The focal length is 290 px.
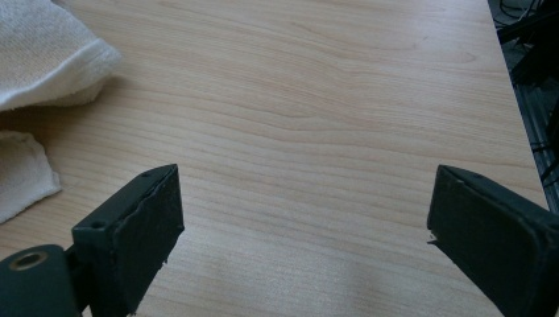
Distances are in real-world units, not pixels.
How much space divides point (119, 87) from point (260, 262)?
0.143 m

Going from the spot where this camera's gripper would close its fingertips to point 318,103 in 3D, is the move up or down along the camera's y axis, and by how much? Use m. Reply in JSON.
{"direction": "up", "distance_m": 0.040}

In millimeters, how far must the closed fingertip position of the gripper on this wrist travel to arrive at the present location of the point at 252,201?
38

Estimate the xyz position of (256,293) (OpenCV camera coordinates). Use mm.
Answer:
(-9, 55, 117)

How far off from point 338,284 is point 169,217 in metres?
0.075

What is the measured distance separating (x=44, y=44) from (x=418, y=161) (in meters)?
0.200

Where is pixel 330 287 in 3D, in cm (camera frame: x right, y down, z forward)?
(2.1, 5.4, 11.9)

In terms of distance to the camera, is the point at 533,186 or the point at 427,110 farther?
the point at 427,110

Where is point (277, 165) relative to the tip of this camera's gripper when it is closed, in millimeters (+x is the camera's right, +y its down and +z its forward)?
(-10, -3, 39)

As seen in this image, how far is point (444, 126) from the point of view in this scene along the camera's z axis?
0.556 feet

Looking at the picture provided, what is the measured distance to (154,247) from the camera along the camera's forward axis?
0.250ft

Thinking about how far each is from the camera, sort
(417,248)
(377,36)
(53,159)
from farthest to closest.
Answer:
(377,36)
(53,159)
(417,248)

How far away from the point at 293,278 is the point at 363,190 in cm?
5.5

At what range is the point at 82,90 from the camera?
16.2cm

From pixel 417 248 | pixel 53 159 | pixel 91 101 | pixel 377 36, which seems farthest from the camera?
pixel 377 36

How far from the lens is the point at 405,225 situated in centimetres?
13.4

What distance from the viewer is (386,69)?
0.198 metres

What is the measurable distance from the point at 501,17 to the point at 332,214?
144.4cm

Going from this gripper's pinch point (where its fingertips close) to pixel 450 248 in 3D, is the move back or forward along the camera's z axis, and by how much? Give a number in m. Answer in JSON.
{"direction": "back", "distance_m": 0.025}

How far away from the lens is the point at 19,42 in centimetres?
13.3

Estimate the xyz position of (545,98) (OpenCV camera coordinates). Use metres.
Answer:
(0.962, -0.216, 1.030)

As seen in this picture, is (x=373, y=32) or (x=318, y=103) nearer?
(x=318, y=103)

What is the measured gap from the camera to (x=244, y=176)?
14.7 centimetres

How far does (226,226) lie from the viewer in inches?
5.21

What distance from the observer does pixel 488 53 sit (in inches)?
8.30

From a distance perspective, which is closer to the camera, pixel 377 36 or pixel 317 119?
pixel 317 119

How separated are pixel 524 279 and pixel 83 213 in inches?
6.40
